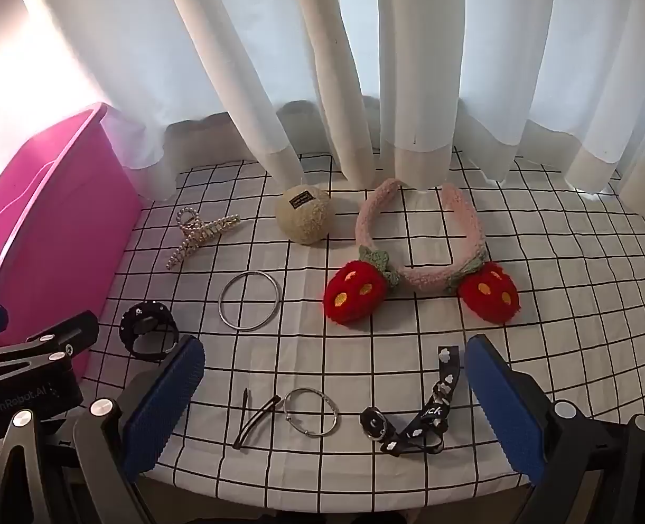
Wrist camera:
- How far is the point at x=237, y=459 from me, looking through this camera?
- ~25.8 centimeters
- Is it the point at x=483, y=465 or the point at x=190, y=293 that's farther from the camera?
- The point at x=190, y=293
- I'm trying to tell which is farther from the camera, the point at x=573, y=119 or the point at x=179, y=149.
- The point at x=179, y=149
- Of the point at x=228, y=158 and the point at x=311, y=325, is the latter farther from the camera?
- No
